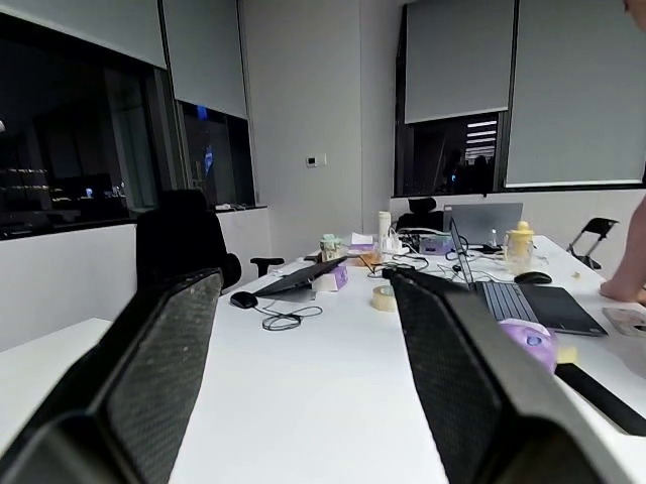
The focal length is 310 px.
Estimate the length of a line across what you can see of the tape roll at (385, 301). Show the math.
True size ≈ 7.7 cm
Opposite edges: (384, 285), (384, 311)
Apparent size = 311 - 285 = 26 px
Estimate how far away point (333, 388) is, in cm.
52.1
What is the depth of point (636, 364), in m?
0.528
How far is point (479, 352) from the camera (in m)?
0.060
